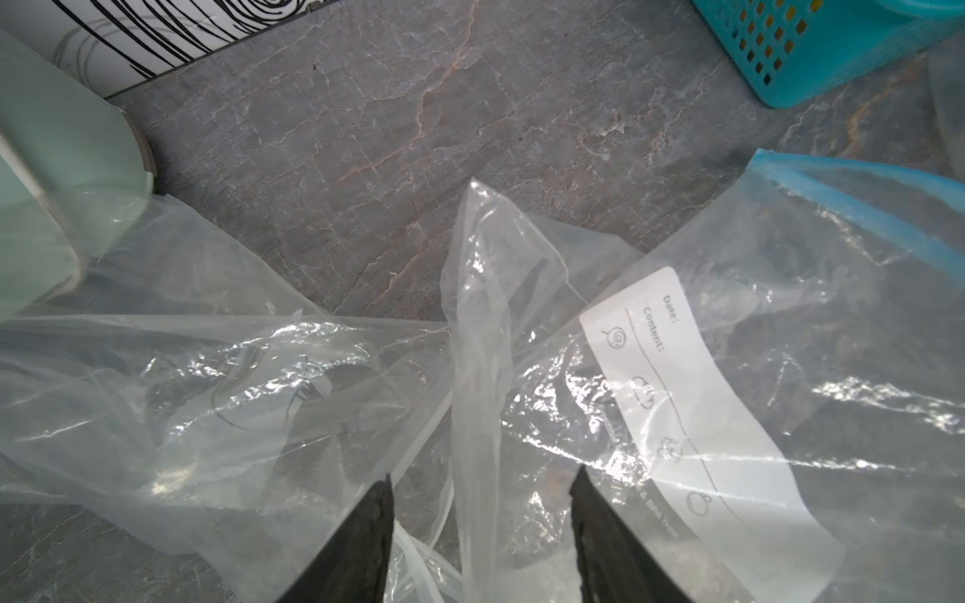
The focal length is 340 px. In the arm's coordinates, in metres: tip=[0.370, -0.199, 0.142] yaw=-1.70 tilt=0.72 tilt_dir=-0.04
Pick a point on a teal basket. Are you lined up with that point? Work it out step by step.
Teal basket: at (799, 46)
Going straight down, the gripper lands at: (494, 437)
Gap right in the image ≈ 0.190 m
Gap up in the image ≈ 0.217 m
Image right, in the arm's axes = (cos(yaw), sin(yaw)) = (cos(-1.70), sin(-1.70)) = (-0.129, -0.992)
Image up, in the arm's axes = (-sin(yaw), cos(yaw)) = (0.992, -0.129)
Move = gap right × image right + gap up × image up = 0.190 × (-0.129, -0.992) + 0.217 × (0.992, -0.129) = (0.191, -0.216) m
New position = tip + move = (0.370, -0.199) + (0.191, -0.216) = (0.561, -0.415) m
Length of the move = √(0.191² + (-0.216)²) = 0.288 m
Lined up (within 0.02 m)? 0.288 ≥ 0.02, so no
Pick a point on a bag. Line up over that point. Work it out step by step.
Bag: at (212, 411)
Going straight down, the gripper lands at: (494, 437)
Gap right in the image ≈ -0.155 m
Gap up in the image ≈ 0.017 m
Image right, in the arm's axes = (cos(yaw), sin(yaw)) = (cos(-1.70), sin(-1.70)) = (-0.129, -0.992)
Image up, in the arm's axes = (-sin(yaw), cos(yaw)) = (0.992, -0.129)
Move = gap right × image right + gap up × image up = -0.155 × (-0.129, -0.992) + 0.017 × (0.992, -0.129) = (0.037, 0.152) m
New position = tip + move = (0.370, -0.199) + (0.037, 0.152) = (0.407, -0.047) m
Length of the move = √(0.037² + 0.152²) = 0.156 m
Lined up already (within 0.02 m)? 0.156 ≥ 0.02, so no
